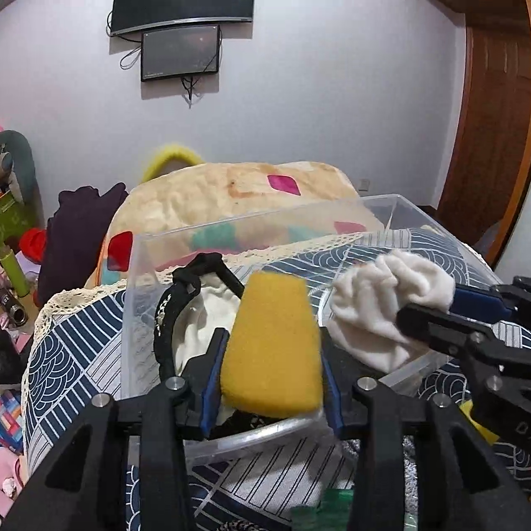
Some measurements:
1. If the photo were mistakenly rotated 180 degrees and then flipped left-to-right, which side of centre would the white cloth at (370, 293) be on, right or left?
right
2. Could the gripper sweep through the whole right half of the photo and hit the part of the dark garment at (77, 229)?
no
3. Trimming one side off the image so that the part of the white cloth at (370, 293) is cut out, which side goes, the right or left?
right
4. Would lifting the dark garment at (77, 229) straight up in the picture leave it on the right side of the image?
no
